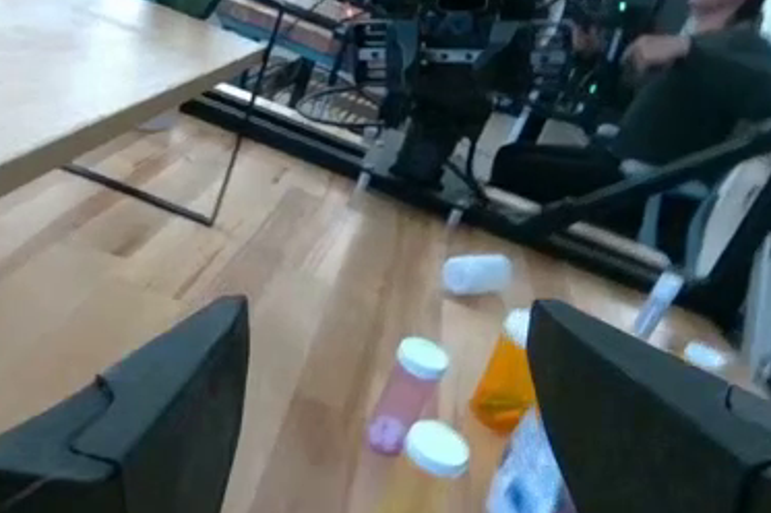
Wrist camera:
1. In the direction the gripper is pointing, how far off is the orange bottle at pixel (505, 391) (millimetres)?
257 millimetres.
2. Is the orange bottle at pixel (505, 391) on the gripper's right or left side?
Right.
